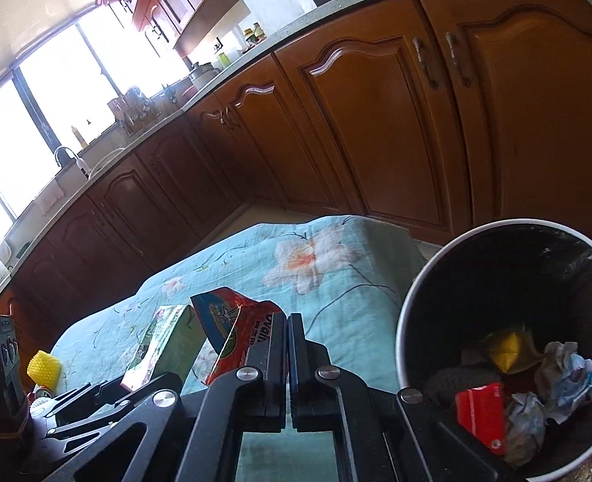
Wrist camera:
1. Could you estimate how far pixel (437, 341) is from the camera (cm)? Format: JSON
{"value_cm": 18.8}
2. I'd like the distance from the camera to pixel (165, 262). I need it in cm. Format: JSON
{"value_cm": 141.3}
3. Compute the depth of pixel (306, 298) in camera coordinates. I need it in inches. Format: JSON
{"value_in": 9.9}
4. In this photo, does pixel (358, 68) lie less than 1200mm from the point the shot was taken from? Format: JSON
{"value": true}
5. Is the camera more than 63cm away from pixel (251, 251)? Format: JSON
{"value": false}
